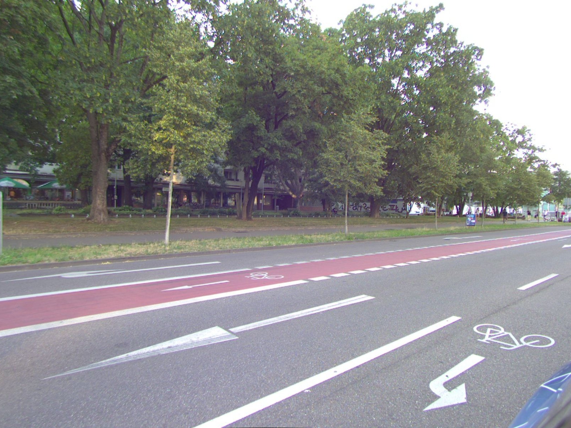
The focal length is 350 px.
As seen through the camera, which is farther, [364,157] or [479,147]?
[479,147]

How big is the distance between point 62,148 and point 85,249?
9179mm

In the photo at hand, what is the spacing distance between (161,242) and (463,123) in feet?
88.7

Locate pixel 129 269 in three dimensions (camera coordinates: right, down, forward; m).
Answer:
(-3.75, 1.30, 8.36)

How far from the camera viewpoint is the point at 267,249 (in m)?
13.3

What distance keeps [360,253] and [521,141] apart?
185 ft

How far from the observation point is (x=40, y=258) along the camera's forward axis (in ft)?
28.6

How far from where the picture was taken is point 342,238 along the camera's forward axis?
16909 millimetres

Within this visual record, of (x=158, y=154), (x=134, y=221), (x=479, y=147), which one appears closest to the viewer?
(x=158, y=154)

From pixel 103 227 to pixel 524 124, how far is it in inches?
2414

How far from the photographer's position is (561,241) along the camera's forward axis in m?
18.5

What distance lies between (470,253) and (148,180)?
32631 millimetres

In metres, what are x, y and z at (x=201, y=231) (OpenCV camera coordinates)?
(-4.26, 0.85, 17.71)

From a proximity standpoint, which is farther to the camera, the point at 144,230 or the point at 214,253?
the point at 144,230

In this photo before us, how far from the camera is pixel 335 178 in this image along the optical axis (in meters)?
18.5

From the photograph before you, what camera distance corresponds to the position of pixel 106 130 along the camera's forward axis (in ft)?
62.5

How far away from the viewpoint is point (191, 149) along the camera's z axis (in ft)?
37.5

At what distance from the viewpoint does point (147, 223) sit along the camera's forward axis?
17.9 m

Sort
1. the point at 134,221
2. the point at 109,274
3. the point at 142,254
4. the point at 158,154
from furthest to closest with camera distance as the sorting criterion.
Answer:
the point at 134,221 > the point at 158,154 > the point at 142,254 > the point at 109,274

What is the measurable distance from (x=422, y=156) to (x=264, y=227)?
1590 centimetres

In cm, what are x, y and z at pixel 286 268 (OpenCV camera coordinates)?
(0, 132, 895)

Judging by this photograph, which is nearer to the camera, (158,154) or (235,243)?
(158,154)

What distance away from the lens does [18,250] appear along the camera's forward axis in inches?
396
